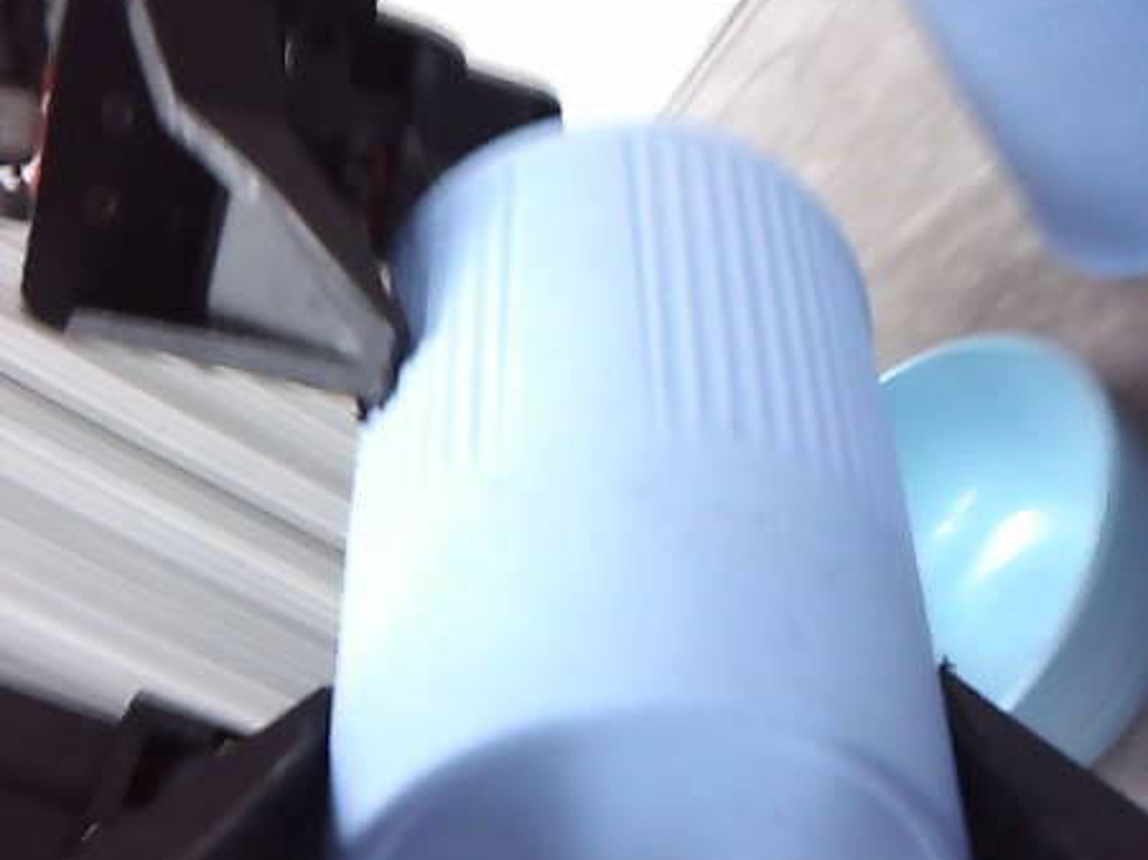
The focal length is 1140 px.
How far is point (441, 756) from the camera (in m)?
0.09
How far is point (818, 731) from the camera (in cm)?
8.9
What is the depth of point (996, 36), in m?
0.23
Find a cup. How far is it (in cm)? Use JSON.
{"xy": [637, 683], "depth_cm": 8.9}
